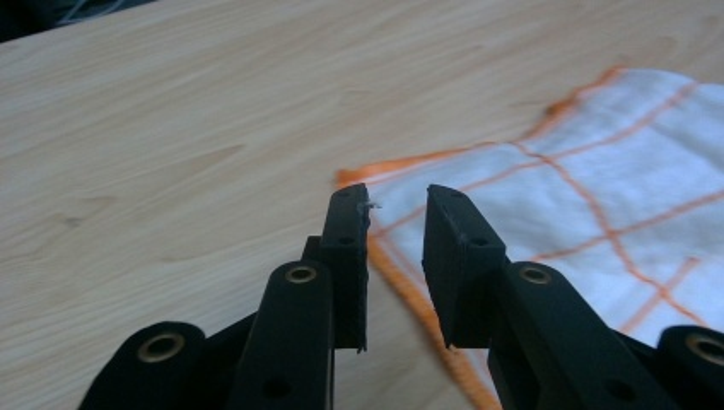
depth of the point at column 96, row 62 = 0.260 m.
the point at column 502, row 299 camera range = 0.071 m.
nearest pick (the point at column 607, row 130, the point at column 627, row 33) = The point at column 607, row 130.
